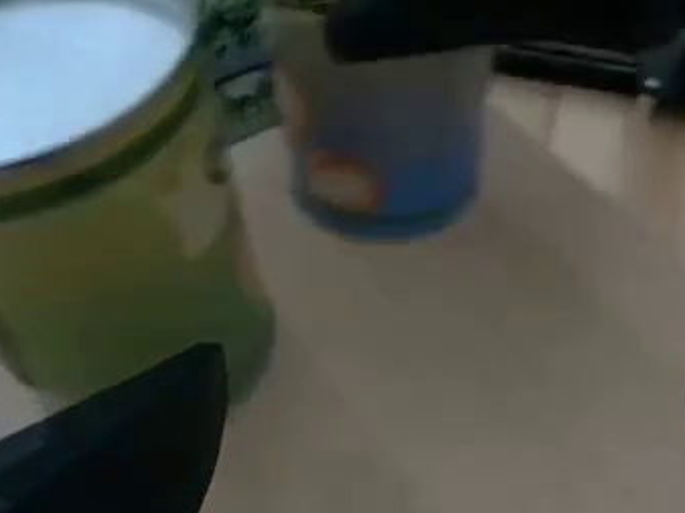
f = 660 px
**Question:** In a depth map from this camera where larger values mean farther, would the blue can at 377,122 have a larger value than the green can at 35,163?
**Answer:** Yes.

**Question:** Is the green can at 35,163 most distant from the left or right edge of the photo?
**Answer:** Right.

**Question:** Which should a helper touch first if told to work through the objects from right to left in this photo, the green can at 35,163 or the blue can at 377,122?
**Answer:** The blue can.

